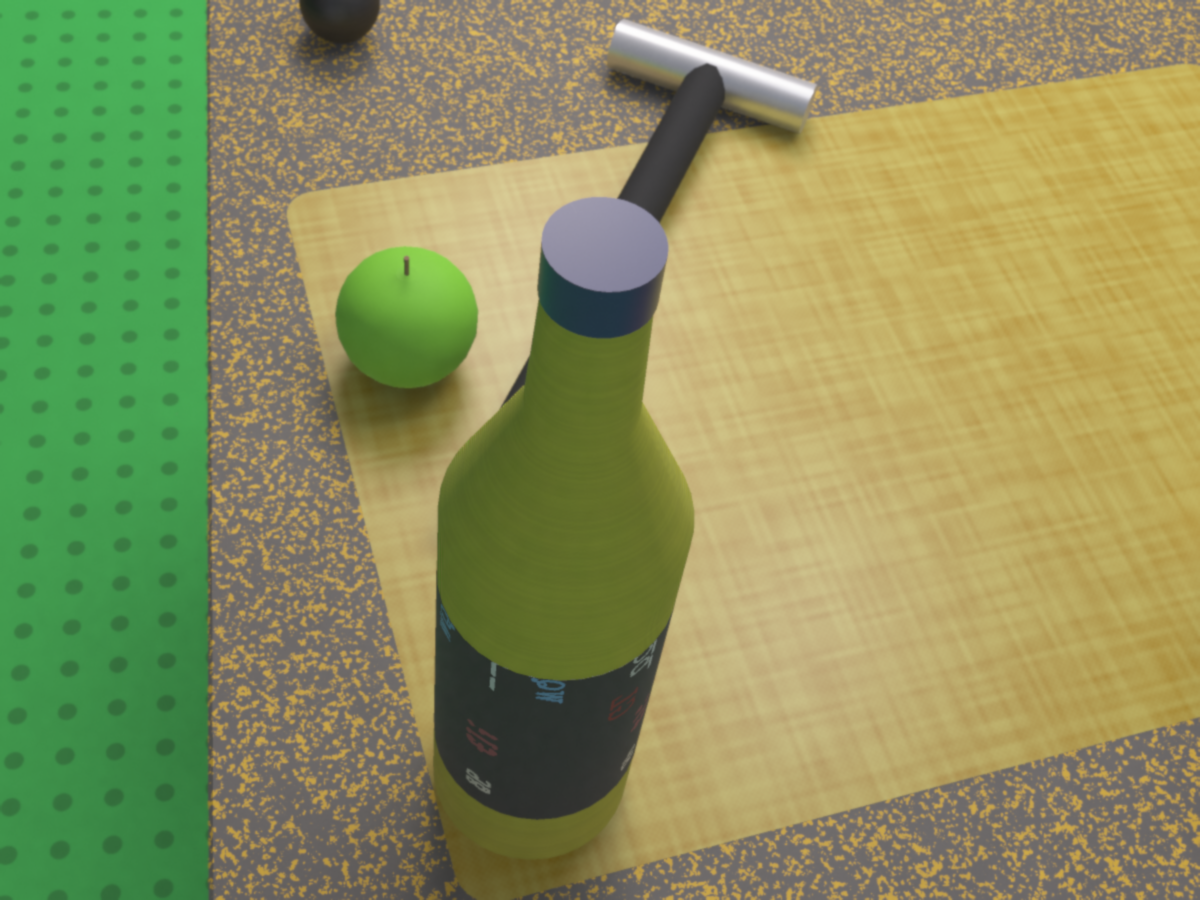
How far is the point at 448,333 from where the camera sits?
67.5 centimetres

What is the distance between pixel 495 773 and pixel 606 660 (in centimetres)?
9.2

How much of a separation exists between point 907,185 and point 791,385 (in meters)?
0.155

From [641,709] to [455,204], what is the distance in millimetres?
341

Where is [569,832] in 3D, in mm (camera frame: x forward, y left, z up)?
(573, 11, -141)

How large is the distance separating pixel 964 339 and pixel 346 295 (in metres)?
0.300

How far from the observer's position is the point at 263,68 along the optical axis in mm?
822

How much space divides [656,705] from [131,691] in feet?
2.499

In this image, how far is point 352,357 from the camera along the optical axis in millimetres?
685

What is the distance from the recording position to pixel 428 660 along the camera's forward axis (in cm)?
63.2

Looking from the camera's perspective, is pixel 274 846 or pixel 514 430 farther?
pixel 274 846

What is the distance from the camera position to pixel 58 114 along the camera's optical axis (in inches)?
64.30

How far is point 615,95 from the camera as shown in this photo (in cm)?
83.6

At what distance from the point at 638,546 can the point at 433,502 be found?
0.847 ft

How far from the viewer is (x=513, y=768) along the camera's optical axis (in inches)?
20.57

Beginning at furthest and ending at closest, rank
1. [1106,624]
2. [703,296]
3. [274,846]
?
[703,296] → [1106,624] → [274,846]

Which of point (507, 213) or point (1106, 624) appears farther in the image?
point (507, 213)

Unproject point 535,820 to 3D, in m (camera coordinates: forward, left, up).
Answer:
(0.557, 0.023, -0.133)

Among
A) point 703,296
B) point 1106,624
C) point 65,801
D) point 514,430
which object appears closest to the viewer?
point 514,430

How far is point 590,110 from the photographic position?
827 mm

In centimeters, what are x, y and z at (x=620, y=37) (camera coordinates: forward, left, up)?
(82.6, -1.1, 21.9)

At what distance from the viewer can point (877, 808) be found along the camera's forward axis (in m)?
0.614
